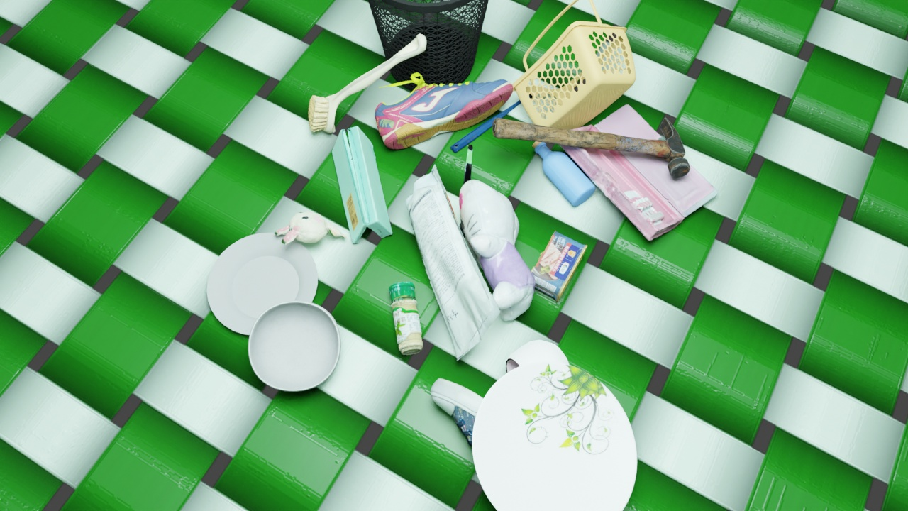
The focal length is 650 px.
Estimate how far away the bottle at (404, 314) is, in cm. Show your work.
Edges: (400, 281), (412, 355)
Real span ≈ 11.4 cm
Span in the image = √((412 − 400)² + (355 − 281)²) = 75 px
Depth = focal length × real span / span in the image = 650 × 11.4 / 75 = 98.8 cm
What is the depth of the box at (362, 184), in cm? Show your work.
Edges: (356, 125), (381, 237)
Real span ≈ 19.1 cm
Span in the image = √((381 − 356)² + (237 − 125)²) = 115 px
Depth = focal length × real span / span in the image = 650 × 19.1 / 115 = 108.0 cm
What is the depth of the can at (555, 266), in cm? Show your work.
Edges: (569, 237), (540, 292)
Real span ≈ 9.7 cm
Span in the image = √((569 − 540)² + (292 − 237)²) = 62 px
Depth = focal length × real span / span in the image = 650 × 9.7 / 62 = 101.7 cm
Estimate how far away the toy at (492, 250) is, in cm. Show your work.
Edges: (469, 179), (527, 310)
Real span ≈ 21.9 cm
Span in the image = √((527 − 469)² + (310 − 179)²) = 143 px
Depth = focal length × real span / span in the image = 650 × 21.9 / 143 = 99.5 cm
